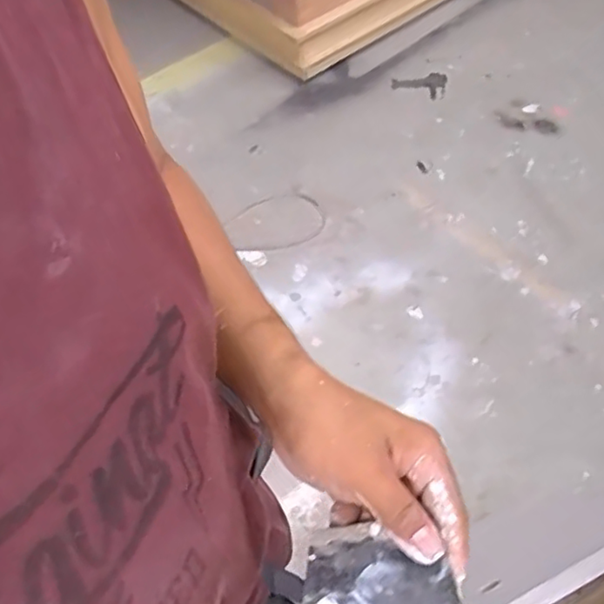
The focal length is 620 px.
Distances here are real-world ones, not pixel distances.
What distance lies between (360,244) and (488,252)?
1.268 feet

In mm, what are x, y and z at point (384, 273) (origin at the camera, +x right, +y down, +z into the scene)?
(254, -86, 1894)

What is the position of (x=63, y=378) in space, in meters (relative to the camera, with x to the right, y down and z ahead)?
(-0.088, 0.028, 0.232)

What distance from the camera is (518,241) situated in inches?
73.21

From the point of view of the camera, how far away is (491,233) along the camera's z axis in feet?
6.052

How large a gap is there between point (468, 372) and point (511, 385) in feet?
0.462

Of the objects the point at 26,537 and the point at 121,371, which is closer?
the point at 26,537

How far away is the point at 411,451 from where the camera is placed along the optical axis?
0.339 metres

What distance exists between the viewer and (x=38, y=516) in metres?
0.229

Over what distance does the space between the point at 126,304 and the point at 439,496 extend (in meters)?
0.195

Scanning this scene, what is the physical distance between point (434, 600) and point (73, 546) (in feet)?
0.621

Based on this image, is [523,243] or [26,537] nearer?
[26,537]

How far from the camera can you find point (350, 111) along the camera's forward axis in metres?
2.180

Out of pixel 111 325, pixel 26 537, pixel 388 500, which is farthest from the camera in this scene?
pixel 388 500

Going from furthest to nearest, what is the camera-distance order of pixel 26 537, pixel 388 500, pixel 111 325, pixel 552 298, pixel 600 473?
pixel 552 298, pixel 600 473, pixel 388 500, pixel 111 325, pixel 26 537

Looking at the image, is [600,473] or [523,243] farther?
[523,243]

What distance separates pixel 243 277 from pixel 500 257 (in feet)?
4.900

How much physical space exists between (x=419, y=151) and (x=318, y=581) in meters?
1.859

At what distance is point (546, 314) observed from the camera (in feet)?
5.416

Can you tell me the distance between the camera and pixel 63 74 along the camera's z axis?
0.240m

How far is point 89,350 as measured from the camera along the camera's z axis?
0.242 metres

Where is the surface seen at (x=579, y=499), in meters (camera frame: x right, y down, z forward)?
(0.604, 0.429, 1.315)

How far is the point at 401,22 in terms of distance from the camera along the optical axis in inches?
92.13
